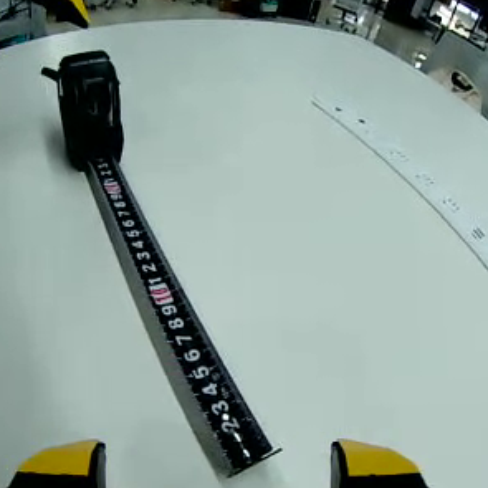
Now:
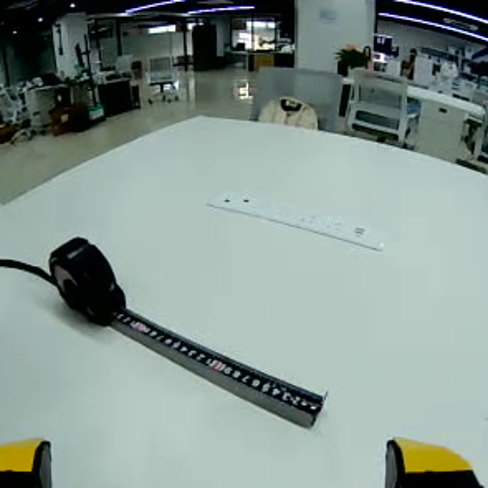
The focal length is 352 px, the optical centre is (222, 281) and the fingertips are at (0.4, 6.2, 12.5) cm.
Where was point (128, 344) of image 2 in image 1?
[88, 204]
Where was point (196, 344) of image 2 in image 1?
[159, 246]
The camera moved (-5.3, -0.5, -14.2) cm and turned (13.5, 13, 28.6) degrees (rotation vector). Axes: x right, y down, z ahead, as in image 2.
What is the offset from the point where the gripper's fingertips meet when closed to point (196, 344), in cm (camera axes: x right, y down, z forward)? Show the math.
Match in image 1: (159, 246)
Lens distortion: small
Without the rotation = (159, 246) rotated by (-13.5, -13, -28.6) degrees = (84, 385)
Disparity in x = 84 - 196 = -112 px
Pixels from centre = 84 - 222 = -138 px
Depth = (focal length * move right - pixels from centre * move ahead) / disparity = (352 * (-5.3) - (-138) * (-14.2)) / (-112) = (-1865.6 - 1959.6) / (-112) = -3825.2 / (-112) = 34.2 cm
Right of the camera ≈ -2.6 cm
Down from the camera ≈ 6.3 cm
Offset = (right, down, depth) - fingertips = (-2.6, 6.3, 34.2) - (0.4, 6.2, 12.5) = (-3.0, 0.1, 21.7) cm
Is that point where the fingertips would close? no
